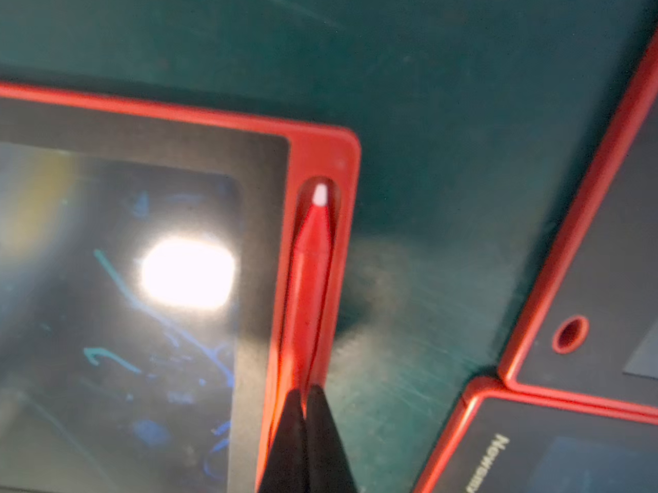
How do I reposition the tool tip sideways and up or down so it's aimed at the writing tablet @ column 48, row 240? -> left 0.066 m, up 0.046 m
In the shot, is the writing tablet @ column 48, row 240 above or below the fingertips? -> above
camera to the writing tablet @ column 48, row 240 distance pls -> around 0.084 m
